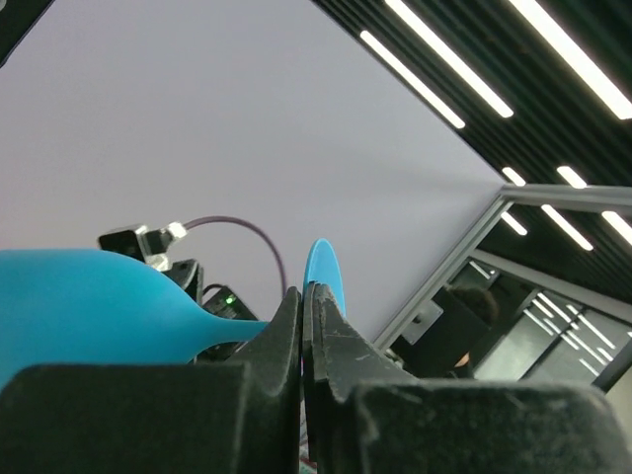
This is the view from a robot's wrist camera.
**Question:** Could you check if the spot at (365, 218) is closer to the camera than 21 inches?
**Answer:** no

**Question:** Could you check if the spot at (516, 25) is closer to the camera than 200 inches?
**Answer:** yes

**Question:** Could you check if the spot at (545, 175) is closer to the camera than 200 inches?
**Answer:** yes

